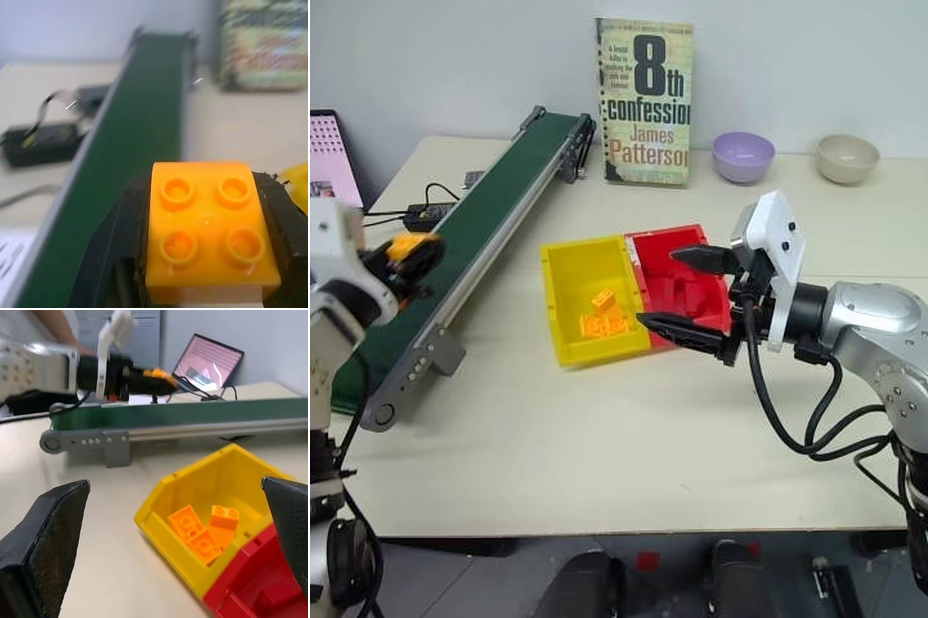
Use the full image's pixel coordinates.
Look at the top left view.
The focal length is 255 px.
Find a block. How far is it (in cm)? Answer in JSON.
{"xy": [209, 229], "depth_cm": 6.8}
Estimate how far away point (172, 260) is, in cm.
6.2
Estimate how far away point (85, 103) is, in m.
0.385
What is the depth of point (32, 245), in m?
0.160
